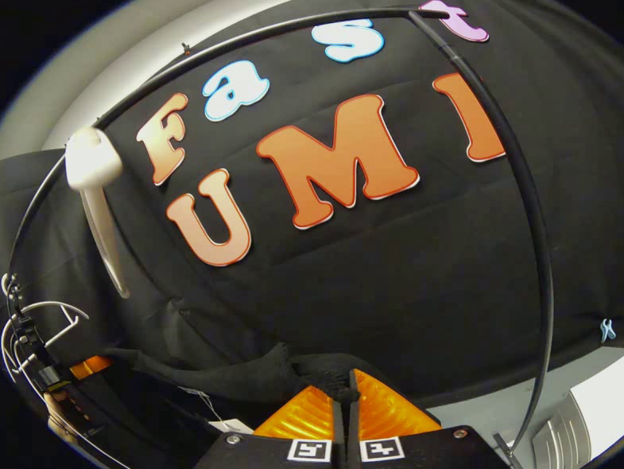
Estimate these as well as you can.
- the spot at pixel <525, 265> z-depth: 0.60 m.
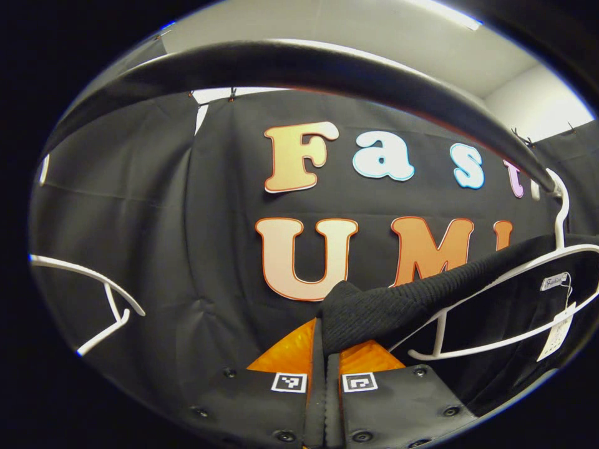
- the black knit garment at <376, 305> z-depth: 0.12 m.
